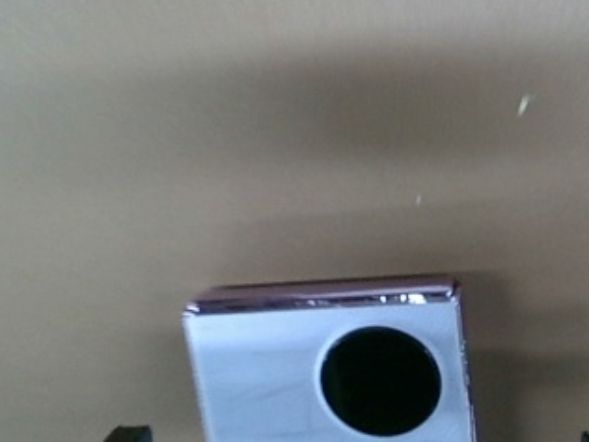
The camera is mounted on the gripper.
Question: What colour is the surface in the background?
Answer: Tan or light brown

Question: Depth to pixel (356, 409), please. Use centimeters.
Answer: 19.6 cm

Question: Estimate the distance from the camera to pixel (435, 159). Use centimeters.
Answer: 18.8 cm

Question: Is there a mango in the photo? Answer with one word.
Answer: No

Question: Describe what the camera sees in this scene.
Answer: A squarish, pale object with a shiny edge and a round black circle on its face lies on a plain tan surface, cut off by the bottom of the photo. Two tiny pale specks and some soft shadows show on the surface, and small dark tips poke in at the bottom left and right edges.

Question: i need the depth for the squarish lilac-white flip phone at (334, 441)
Use centimeters.
Answer: 20.1 cm

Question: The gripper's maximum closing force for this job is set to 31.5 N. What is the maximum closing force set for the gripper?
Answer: 31.5 N

